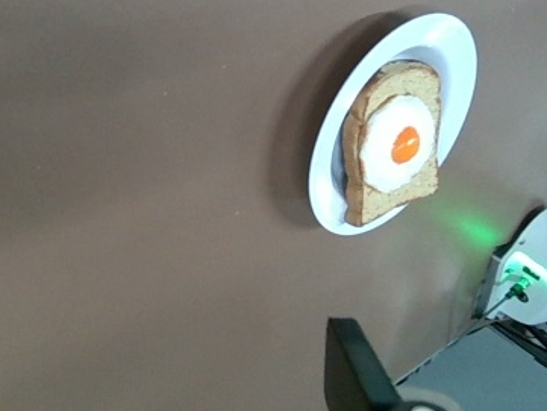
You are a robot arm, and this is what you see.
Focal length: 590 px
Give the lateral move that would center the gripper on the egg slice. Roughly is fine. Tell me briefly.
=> Probably 20 cm right.
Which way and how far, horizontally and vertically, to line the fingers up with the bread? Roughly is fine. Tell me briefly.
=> Correction is 20 cm right and 8 cm up.
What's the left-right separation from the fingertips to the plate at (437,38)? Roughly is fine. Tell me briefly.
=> Roughly 23 cm right for the plate at (437,38).
